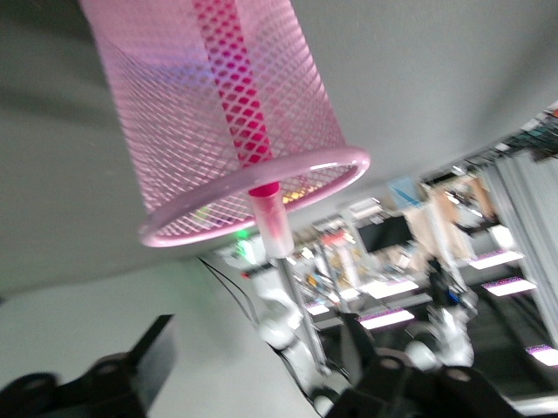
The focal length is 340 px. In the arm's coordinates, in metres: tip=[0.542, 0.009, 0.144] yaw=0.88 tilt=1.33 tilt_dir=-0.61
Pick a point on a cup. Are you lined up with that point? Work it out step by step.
Cup: pixel (173, 131)
Spot straight below the gripper: (171, 80)
Error right in the image ≈ 0.007 m
Error up in the image ≈ 0.078 m, after correcting for the viewing angle (in raw pixels, the point is below the landing spot)
Image right, in the arm's axes = (cos(yaw), sin(yaw)) = (cos(0.88), sin(0.88)) = (0.637, 0.771)
Image up, in the arm's axes = (-sin(yaw), cos(yaw)) = (-0.771, 0.637)
Move = error right × image right + error up × image up = 0.007 × (0.637, 0.771) + 0.078 × (-0.771, 0.637) = (-0.056, 0.055) m
New position = tip + move = (0.542, 0.009) + (-0.056, 0.055) = (0.486, 0.064) m
Distance to move = √((-0.056)² + 0.055²) = 0.078 m
Lined up (within 0.02 m)? 0.078 ≥ 0.02, so no
